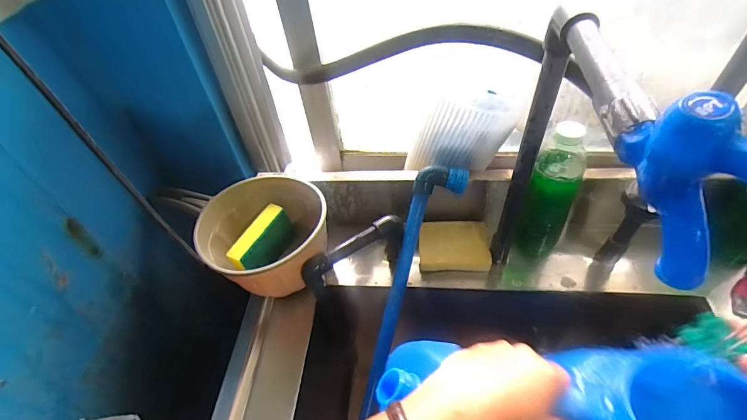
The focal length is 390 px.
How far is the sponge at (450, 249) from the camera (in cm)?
58.2
